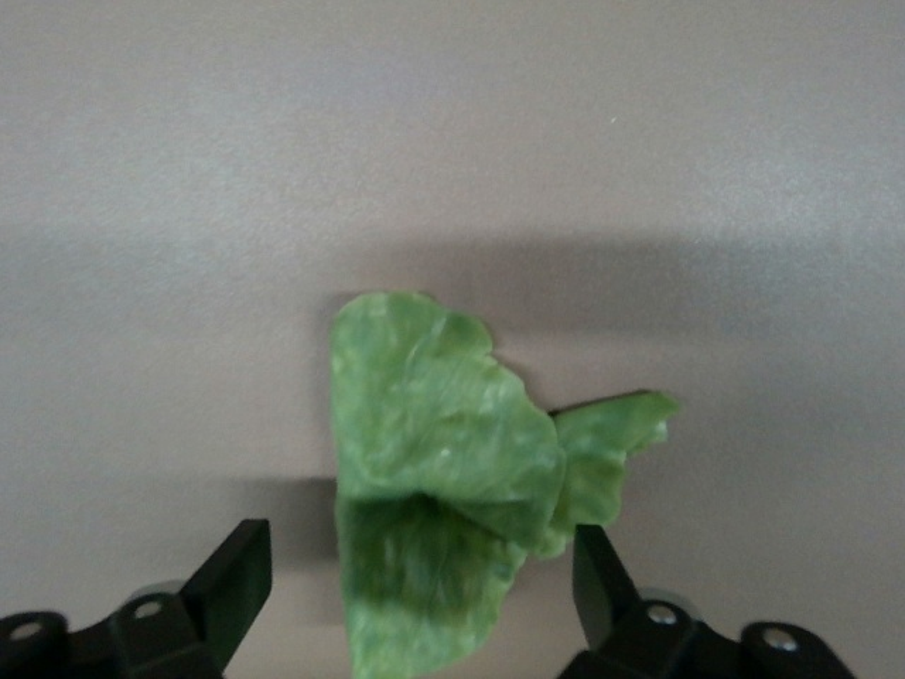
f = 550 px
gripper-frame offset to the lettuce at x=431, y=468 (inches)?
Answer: 0.1 inches right / 1.0 inches up / 0.1 inches back
